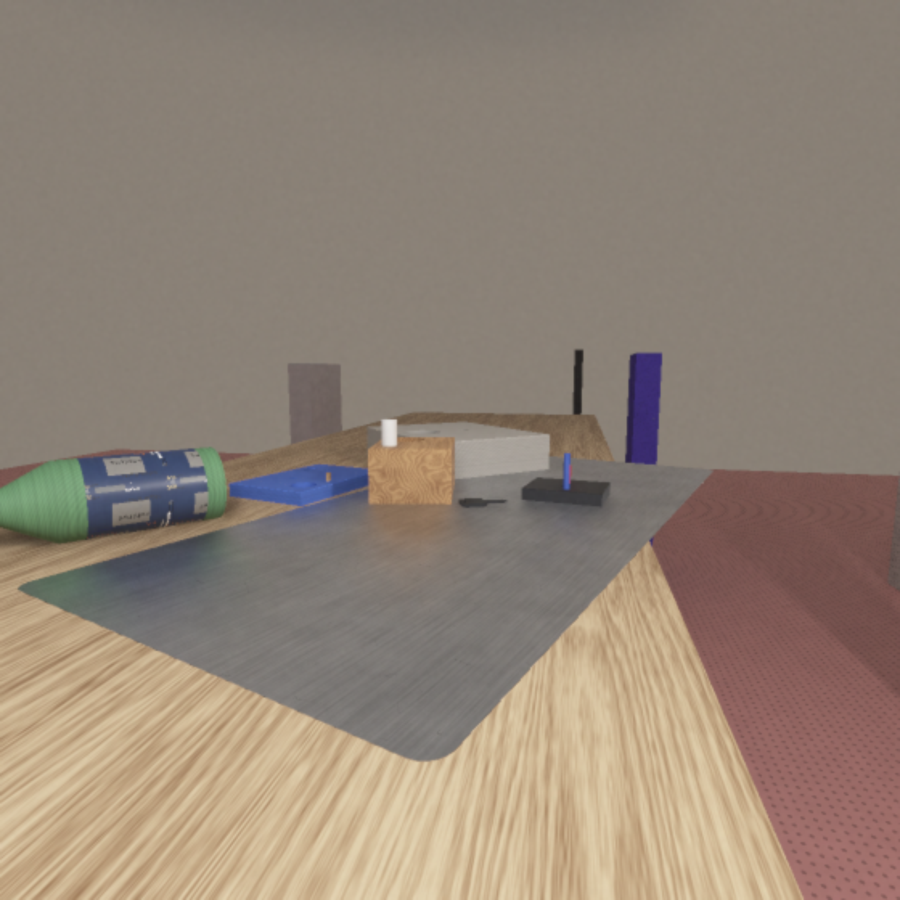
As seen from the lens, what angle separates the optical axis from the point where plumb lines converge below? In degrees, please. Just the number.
82

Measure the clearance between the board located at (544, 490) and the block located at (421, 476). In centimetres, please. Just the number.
7.0

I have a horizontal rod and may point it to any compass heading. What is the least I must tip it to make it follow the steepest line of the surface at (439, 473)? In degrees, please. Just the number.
90

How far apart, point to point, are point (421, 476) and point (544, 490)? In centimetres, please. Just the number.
12.2

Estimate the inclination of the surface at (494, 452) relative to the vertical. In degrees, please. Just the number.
0

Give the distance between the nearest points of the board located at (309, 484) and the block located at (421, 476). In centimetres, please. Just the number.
0.9

